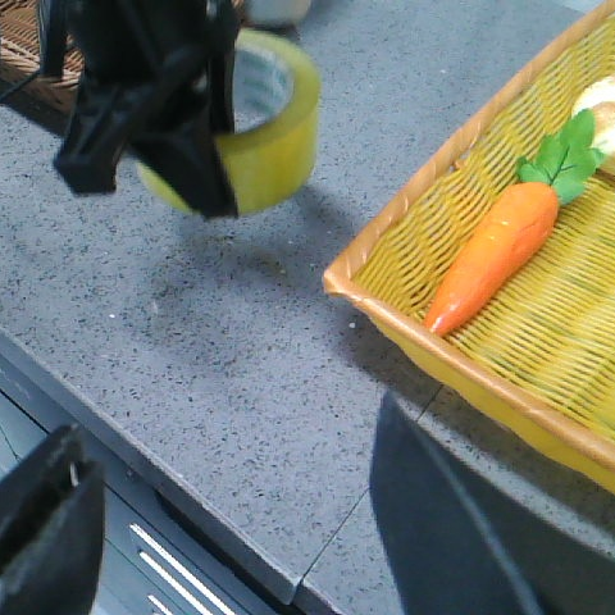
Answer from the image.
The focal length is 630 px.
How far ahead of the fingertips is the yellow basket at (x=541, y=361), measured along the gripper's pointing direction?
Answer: 0.229 m
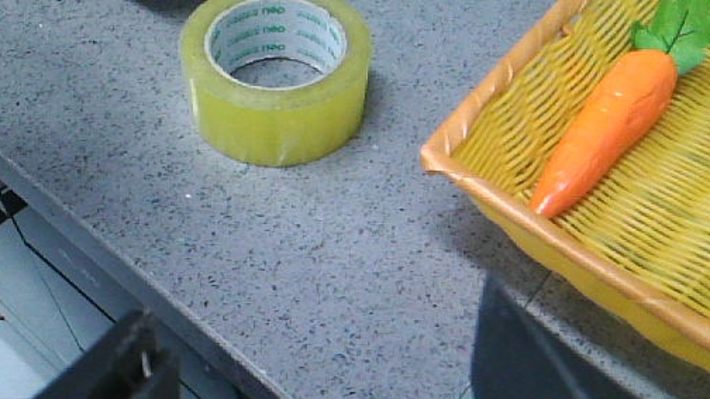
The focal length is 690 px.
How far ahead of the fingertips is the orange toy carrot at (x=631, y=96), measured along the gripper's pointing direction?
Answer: 0.278 m
